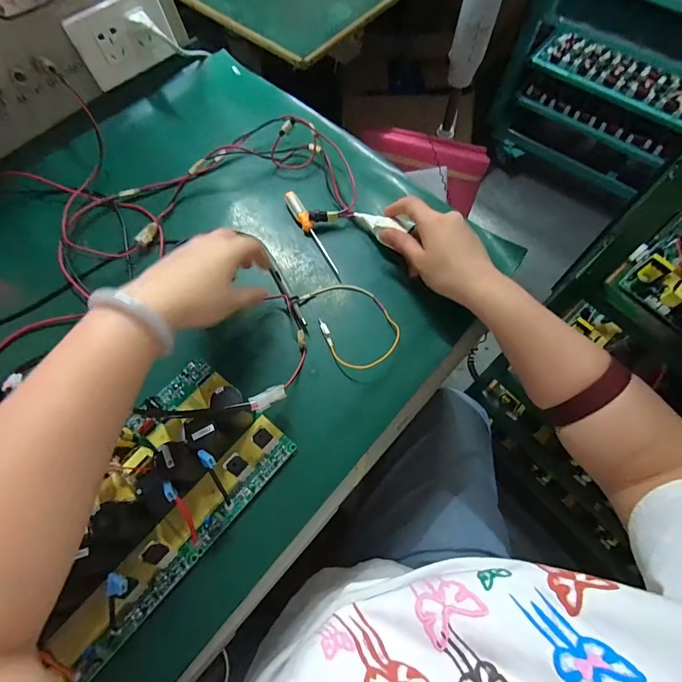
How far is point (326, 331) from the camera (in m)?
0.413
